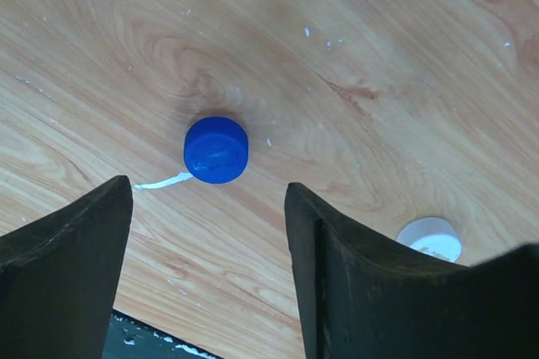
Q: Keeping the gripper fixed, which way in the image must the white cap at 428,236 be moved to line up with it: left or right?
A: Left
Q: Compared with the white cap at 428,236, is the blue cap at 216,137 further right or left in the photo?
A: Left
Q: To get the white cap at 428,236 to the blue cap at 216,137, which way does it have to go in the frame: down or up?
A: Up
